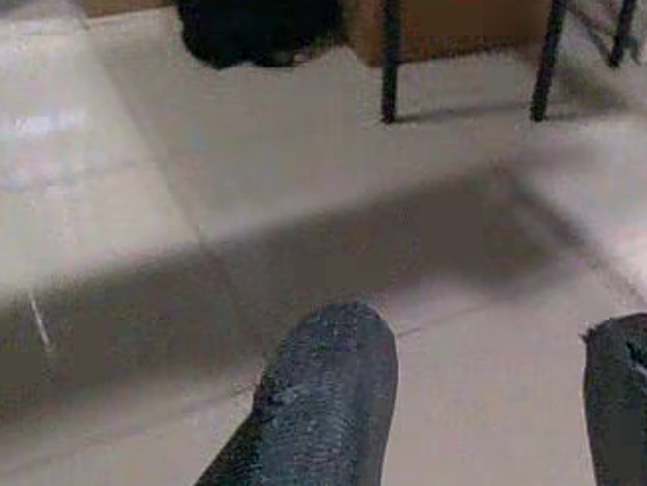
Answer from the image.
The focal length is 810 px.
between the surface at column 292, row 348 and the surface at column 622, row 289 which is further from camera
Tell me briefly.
The surface at column 622, row 289, by depth.
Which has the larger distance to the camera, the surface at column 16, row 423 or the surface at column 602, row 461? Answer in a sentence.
It would be the surface at column 16, row 423.
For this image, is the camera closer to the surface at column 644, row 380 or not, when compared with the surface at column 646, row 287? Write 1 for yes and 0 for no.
1
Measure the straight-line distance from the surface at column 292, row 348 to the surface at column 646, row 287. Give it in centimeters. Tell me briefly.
Around 122.4 centimeters.
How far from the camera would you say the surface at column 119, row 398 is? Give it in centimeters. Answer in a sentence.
I'd say 104.5 centimeters.
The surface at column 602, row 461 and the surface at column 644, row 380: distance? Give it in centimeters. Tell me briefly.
Estimated: 1.5 centimeters.
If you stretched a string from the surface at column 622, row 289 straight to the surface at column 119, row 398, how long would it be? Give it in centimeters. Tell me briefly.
Roughly 74.4 centimeters.
